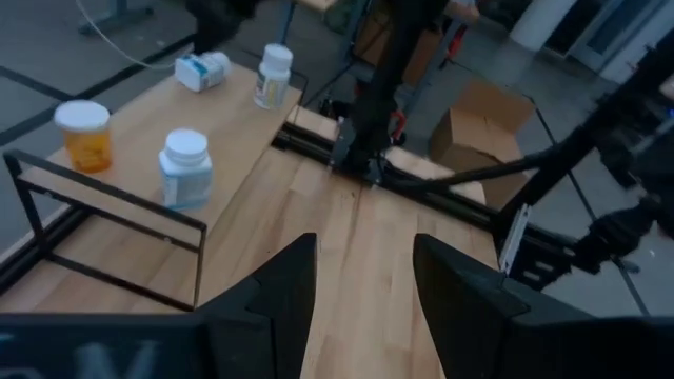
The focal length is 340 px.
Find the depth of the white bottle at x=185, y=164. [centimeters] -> 34 cm
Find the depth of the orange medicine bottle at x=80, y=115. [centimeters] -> 34 cm
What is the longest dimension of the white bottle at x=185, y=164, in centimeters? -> 9 cm
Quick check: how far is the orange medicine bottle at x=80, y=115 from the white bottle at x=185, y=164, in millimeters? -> 120 mm
